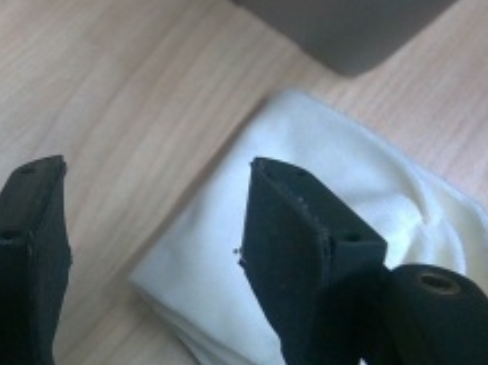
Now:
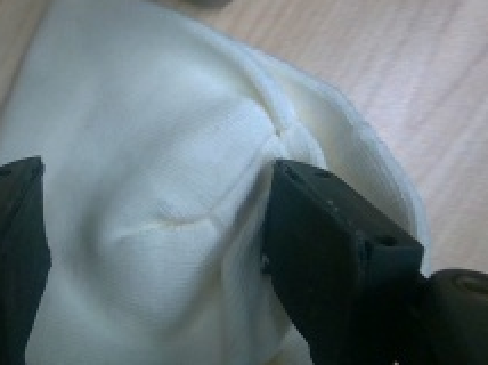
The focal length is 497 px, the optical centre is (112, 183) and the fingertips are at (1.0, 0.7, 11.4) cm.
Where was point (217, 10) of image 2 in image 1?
[351, 78]
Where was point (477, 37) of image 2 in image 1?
out of view
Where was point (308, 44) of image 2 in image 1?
[416, 110]
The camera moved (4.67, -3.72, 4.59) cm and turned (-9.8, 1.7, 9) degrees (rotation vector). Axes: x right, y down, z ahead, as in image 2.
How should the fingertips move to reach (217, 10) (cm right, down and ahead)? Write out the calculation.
Same point in image 1: (351, 78)
Lens distortion: small
With the camera's turn undone = (351, 78) rotated by (9.8, -1.7, -9) degrees = (320, -50)
Parallax in x = 320 - 217 = 103 px
Pixels from centre = 320 - 112 = 208 px
Depth = (focal length · move right - pixels from centre · move ahead) / parallax = (497 · 4.67 - 208 · 4.59) / 103 = (2320.99 - 954.72) / 103 = 1366.27 / 103 = 13.3 cm
Right of the camera = (x - centre x) · depth / focal length = (217 - 112) · 13.3 / 497 = 2.8 cm
Down from the camera = (y - centre y) · depth / focal length = (10 - 183) · 13.3 / 497 = -4.6 cm
Offset = (right, down, depth) - fingertips = (2.8, -4.6, 13.3) - (1.0, 0.7, 11.4) = (1.8, -5.3, 1.9) cm
Between the fingers? no
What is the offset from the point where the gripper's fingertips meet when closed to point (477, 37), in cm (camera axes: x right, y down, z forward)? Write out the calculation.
Same point in image 1: out of view, so can't triangulate
Depth by eye ≈ 12.8 cm
Right of the camera = (x - centre x) · depth / focal length = (477 - 112) · 12.8 / 497 = 9.4 cm
Down from the camera = (y - centre y) · depth / focal length = (37 - 183) · 12.8 / 497 = -3.8 cm
Offset = (right, down, depth) - fingertips = (9.4, -3.8, 12.8) - (1.0, 0.7, 11.4) = (8.4, -4.5, 1.4) cm
Between the fingers? no
